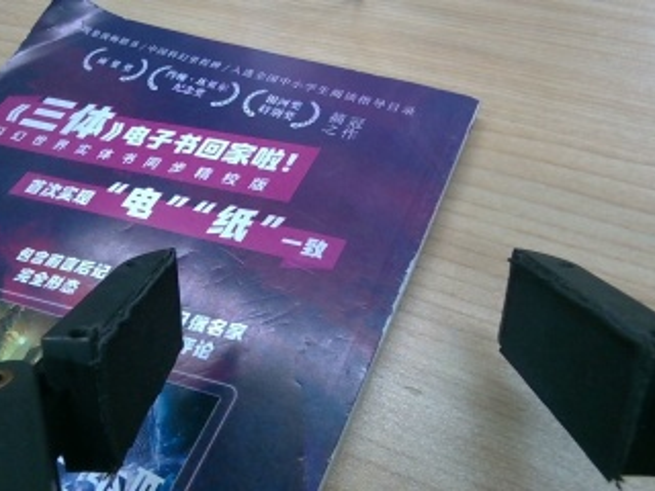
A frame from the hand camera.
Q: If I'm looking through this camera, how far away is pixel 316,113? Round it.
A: Approx. 0.15 meters
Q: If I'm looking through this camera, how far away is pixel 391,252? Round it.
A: Approx. 0.12 meters
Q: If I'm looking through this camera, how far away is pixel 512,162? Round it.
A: Approx. 0.15 meters
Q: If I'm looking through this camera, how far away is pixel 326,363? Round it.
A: Approx. 0.11 meters
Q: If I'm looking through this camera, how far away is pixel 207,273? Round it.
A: Approx. 0.12 meters
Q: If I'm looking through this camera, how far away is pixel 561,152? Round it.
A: Approx. 0.15 meters
